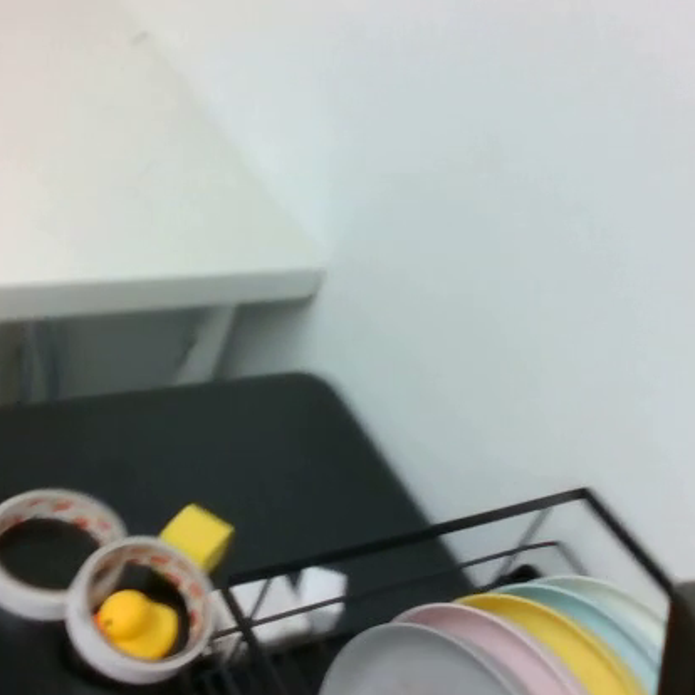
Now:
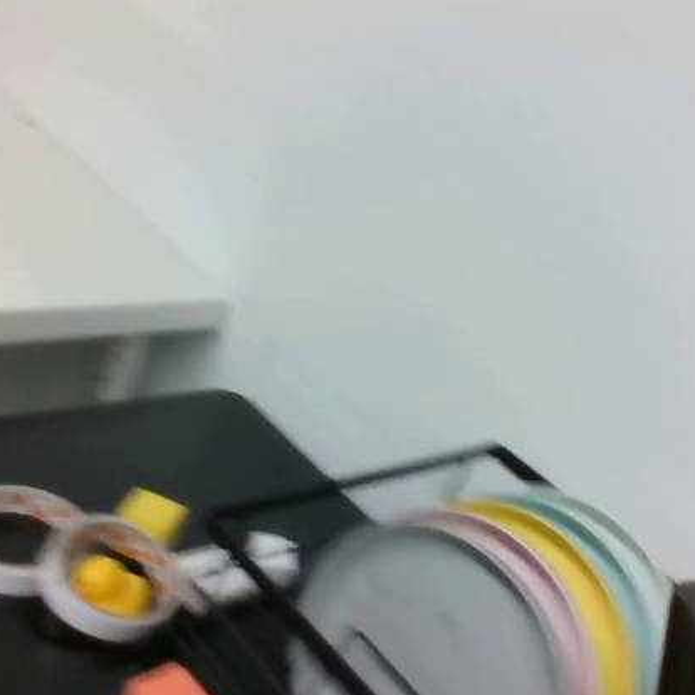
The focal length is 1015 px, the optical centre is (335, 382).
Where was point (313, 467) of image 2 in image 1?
[391, 478]
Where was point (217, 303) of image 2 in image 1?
[311, 271]
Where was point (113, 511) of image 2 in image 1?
[160, 522]
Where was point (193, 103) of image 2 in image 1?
[302, 49]
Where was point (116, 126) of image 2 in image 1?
[226, 65]
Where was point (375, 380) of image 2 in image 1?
[465, 382]
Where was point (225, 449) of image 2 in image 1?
[293, 451]
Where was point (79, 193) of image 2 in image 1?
[183, 138]
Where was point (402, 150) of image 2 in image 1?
[513, 132]
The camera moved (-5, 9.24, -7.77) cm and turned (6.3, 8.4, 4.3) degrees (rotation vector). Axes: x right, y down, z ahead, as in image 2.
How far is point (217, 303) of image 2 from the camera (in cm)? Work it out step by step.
Same point in image 1: (311, 271)
Lens distortion: small
Without the rotation = (311, 271) rotated by (-6.3, -8.4, -4.3) degrees = (157, 390)
Shift in y = 390 − 303 = 87 px
Pixels from centre = 390 − 382 = 8 px
Depth = (focal length × move down − pixels from centre × move ahead) ÷ shift = (1015 × 9.24 − 8 × (-7.77)) ÷ 87 = (9378.6 − (-62.16)) ÷ 87 = 9440.76 ÷ 87 = 108.5 cm
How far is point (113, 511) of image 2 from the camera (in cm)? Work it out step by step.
Same point in image 1: (160, 522)
Lens distortion: small
Without the rotation = (160, 522) rotated by (-6.3, -8.4, -4.3) degrees = (12, 665)
Shift in y = 665 − 511 = 154 px
Pixels from centre = 665 − 382 = 283 px
Depth = (focal length × move down − pixels from centre × move ahead) ÷ shift = (1015 × 9.24 − 283 × (-7.77)) ÷ 154 = (9378.6 − (-2198.91)) ÷ 154 = 11577.51 ÷ 154 = 75.2 cm
